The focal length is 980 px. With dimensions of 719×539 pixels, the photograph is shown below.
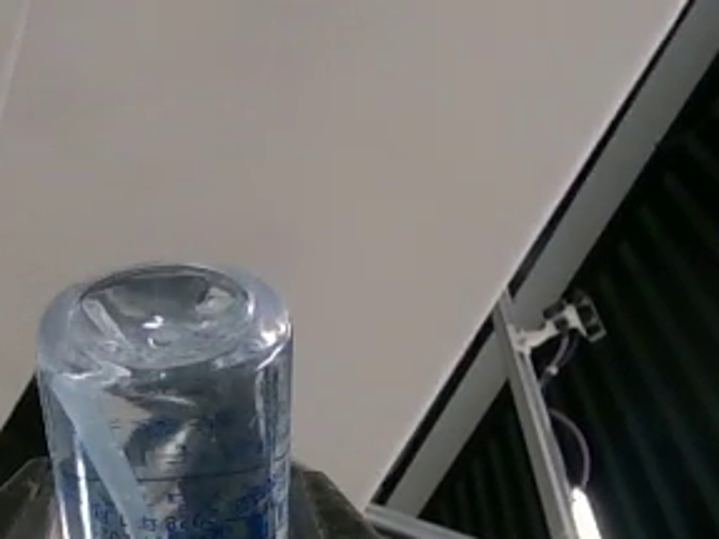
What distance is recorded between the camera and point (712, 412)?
325.4 centimetres

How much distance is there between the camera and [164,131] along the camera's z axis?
0.720m

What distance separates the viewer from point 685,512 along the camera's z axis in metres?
3.171

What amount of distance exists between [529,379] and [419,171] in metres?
0.949

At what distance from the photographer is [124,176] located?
2.419 feet

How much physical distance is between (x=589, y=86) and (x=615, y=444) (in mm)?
3197

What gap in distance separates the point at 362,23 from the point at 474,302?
228 millimetres

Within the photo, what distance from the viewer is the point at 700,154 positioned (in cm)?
398.5

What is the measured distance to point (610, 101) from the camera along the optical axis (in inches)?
27.63

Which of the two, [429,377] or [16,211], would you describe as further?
[429,377]

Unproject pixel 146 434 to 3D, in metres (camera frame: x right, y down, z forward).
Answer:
(-0.024, 0.019, 0.109)

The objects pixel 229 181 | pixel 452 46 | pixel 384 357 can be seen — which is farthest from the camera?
pixel 384 357

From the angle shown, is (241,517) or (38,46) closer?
(241,517)

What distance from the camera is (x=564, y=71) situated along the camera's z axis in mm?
695

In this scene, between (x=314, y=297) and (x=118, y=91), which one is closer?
(x=118, y=91)

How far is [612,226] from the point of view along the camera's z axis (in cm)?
436.1

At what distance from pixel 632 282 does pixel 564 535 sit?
2.915 meters

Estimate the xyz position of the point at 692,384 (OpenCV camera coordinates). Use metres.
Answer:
(1.095, 0.391, 3.408)

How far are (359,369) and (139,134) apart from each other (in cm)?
25.9

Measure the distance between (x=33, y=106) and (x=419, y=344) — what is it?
349mm

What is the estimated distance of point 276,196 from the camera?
74.0cm

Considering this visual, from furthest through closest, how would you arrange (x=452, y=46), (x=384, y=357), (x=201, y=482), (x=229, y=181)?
1. (x=384, y=357)
2. (x=229, y=181)
3. (x=452, y=46)
4. (x=201, y=482)

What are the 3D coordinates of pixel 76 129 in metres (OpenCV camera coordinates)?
(-0.211, -0.104, 0.721)
